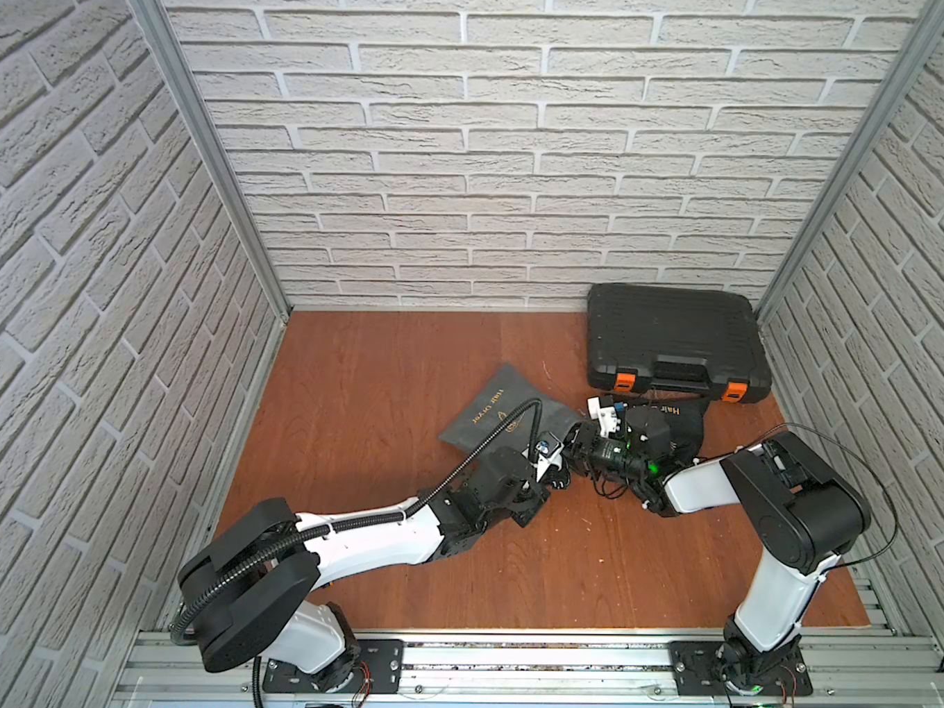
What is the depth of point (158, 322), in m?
0.806
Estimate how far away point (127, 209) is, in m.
0.736
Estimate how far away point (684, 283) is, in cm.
120.7
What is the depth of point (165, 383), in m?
0.831
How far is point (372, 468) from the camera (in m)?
0.966
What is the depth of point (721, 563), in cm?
85.8
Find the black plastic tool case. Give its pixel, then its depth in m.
(718, 339), 1.071 m
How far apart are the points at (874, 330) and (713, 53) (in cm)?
55.5
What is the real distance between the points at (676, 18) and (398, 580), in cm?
100.3
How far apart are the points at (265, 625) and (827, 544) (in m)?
0.530
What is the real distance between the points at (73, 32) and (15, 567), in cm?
65.8
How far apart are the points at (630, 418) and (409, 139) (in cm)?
64.4
